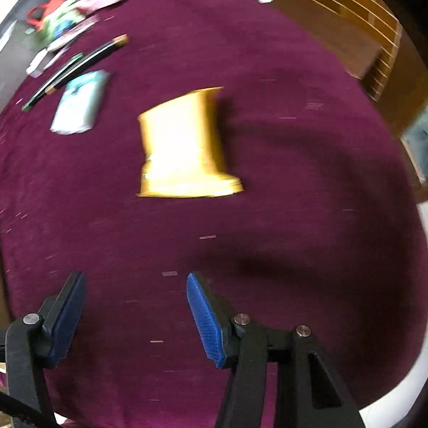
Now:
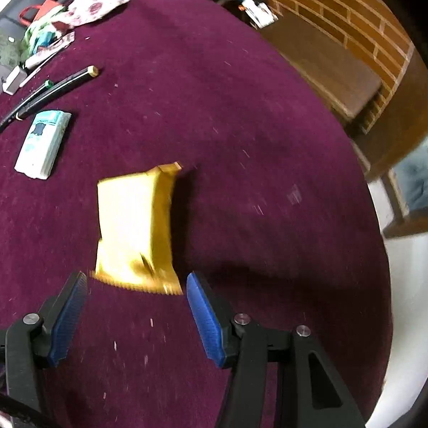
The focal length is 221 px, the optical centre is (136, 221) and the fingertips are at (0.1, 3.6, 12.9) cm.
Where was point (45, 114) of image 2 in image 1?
[82, 77]
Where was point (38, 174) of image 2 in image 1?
[80, 127]
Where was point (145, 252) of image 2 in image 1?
[195, 156]
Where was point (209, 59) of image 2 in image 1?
[226, 21]
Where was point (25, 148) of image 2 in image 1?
[62, 109]
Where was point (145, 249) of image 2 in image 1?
[196, 153]
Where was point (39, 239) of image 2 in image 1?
[81, 187]
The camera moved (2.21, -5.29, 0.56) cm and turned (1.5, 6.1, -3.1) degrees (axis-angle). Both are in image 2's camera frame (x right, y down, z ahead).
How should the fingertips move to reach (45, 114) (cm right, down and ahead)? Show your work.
In image 1: (82, 77)
Lens distortion: too large to triangulate
Depth by eye ~ 21.1 cm
Right of the camera ~ -10.1 cm
Down from the camera ~ -11.9 cm
Offset = (right, down, depth) - fingertips = (-10.1, -11.9, 21.1) - (0.1, 3.6, 12.9) = (-10.2, -15.5, 8.2) cm
If I closed now, would that point be between the fingertips? no
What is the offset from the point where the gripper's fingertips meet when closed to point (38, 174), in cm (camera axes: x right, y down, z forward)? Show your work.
In image 1: (80, 127)
Lens distortion: too large to triangulate
Depth by eye ~ 21.0 cm
Right of the camera ~ -10.1 cm
Down from the camera ~ -4.8 cm
Offset = (right, down, depth) - fingertips = (-10.1, -4.8, 21.0) - (0.1, 3.6, 12.9) = (-10.2, -8.4, 8.1) cm
If I closed now, would that point be between the fingertips? no
